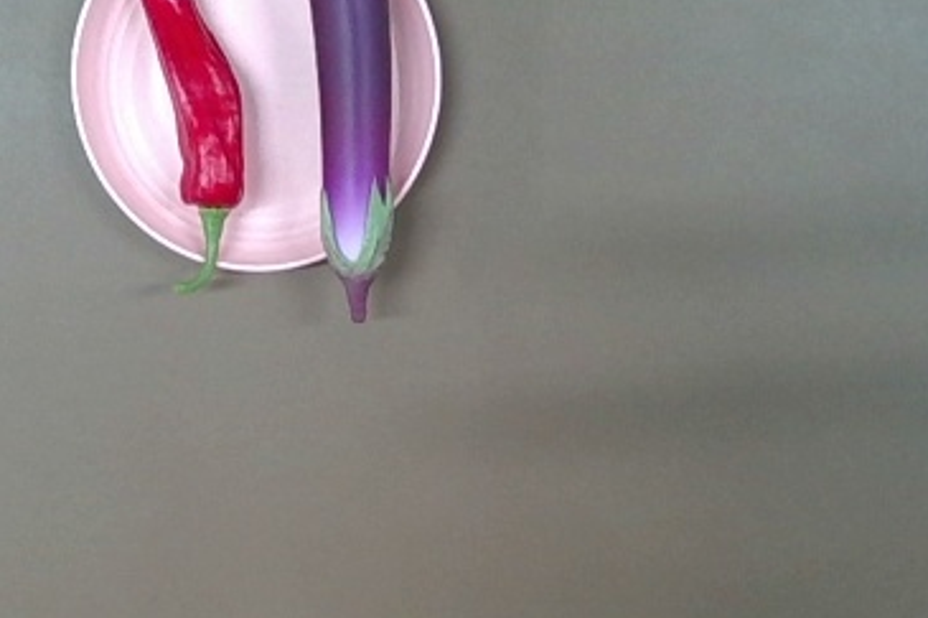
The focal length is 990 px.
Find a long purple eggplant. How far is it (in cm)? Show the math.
Position in the image: (341, 3)
Endpoints: (316, 62), (389, 53)
Size in pixels = √((389 − 316)² + (62 − 53)²) = 74 px
True size ≈ 3.6 cm
Distance = focal length × true size / size in pixels = 990 × 3.6 / 74 = 48.2 cm
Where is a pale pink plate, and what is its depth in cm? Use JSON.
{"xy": [118, 118], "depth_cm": 54.0}
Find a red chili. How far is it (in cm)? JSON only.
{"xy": [194, 90], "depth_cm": 50.9}
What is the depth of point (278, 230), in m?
0.56
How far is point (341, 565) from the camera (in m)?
0.61
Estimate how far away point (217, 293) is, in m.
0.57
